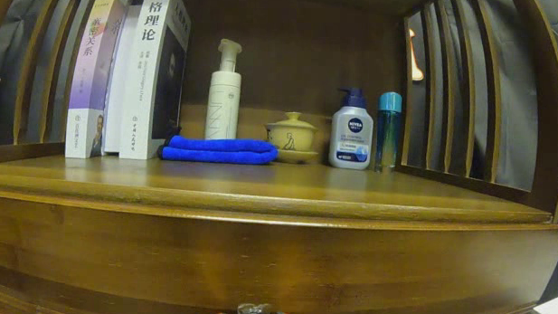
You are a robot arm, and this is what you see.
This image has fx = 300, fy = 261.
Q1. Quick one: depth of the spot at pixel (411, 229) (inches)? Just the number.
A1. 6.1

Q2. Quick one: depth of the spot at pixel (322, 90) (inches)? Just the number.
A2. 20.2

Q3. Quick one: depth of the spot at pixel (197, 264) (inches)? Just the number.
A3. 5.6

